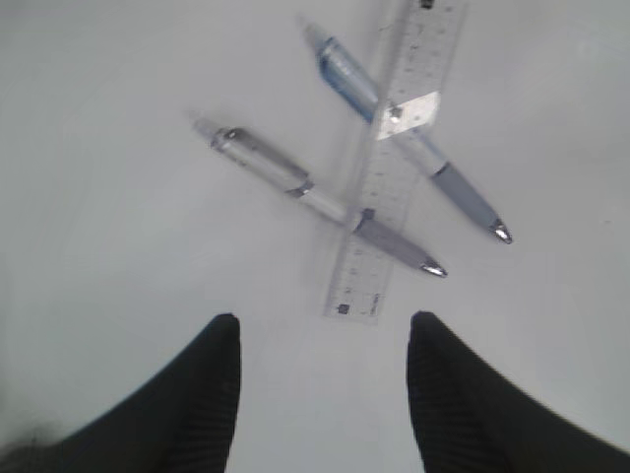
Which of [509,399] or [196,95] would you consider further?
[196,95]

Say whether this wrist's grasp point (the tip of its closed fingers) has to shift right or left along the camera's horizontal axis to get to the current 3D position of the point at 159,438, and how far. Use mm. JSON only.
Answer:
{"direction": "left", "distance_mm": 24}

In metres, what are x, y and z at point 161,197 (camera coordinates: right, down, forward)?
(-0.077, -0.012, 0.245)

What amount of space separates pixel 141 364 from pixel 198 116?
13.3 centimetres

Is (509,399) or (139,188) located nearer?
(509,399)

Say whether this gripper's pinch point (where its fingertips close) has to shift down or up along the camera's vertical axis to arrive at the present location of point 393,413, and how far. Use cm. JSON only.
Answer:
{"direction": "down", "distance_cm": 7.5}

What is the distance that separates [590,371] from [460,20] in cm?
20.1

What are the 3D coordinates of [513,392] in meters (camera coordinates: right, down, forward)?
(0.033, 0.029, 0.083)

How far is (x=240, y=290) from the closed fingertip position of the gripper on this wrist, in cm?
14.0

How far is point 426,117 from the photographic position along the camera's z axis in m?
0.240

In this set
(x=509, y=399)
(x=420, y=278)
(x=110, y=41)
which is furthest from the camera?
(x=420, y=278)

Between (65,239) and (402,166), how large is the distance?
0.570 ft

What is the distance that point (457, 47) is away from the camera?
0.784 feet

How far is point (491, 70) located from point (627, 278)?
0.134m

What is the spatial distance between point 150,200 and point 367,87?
12.2 cm

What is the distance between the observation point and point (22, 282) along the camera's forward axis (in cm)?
24.8

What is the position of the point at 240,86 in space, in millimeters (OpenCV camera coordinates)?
(-37, -66, 238)

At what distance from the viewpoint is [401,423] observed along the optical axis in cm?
27.1

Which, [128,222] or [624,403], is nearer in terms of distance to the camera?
[128,222]

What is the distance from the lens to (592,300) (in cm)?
26.4

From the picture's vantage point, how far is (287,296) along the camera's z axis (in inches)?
10.07

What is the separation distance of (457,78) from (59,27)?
0.192 meters

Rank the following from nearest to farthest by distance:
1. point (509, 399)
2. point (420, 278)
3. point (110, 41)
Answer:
1. point (509, 399)
2. point (110, 41)
3. point (420, 278)

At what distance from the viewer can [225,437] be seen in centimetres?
10.5

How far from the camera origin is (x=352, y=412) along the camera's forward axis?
268mm

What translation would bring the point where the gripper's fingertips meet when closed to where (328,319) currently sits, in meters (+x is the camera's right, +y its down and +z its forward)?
(0.005, 0.021, 0.138)

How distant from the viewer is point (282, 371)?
26.2cm
